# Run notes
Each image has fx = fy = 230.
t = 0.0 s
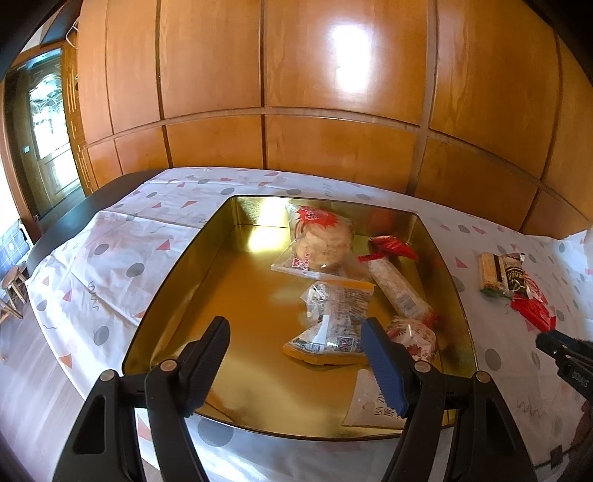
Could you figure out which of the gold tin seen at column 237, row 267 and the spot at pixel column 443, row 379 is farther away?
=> I think the gold tin seen at column 237, row 267.
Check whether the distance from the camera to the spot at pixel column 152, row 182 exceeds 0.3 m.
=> yes
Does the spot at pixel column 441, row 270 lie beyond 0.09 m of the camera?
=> yes
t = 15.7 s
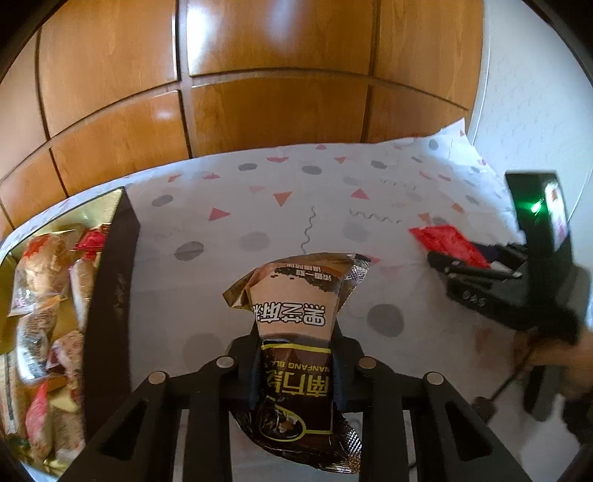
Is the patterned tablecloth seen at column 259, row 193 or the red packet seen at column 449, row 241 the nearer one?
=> I'd say the red packet.
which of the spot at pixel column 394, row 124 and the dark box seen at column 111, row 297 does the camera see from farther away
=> The spot at pixel column 394, row 124 lies farther out.
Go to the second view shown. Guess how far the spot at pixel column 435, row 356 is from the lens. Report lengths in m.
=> Roughly 0.132 m from the viewpoint.
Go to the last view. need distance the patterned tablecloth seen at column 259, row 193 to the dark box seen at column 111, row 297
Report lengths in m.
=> Around 0.208 m.
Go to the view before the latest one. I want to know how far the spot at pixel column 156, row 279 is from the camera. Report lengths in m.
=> Close to 0.260 m.
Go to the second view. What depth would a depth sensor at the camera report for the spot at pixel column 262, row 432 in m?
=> I'd say 0.069 m.
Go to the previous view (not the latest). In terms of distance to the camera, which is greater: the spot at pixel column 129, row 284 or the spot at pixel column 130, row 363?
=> The spot at pixel column 129, row 284 is the more distant one.
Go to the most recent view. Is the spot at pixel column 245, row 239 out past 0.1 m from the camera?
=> yes
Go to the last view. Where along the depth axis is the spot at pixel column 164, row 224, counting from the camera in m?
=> Roughly 0.228 m.
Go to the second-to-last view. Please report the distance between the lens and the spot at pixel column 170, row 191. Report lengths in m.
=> I'd say 0.470 m.
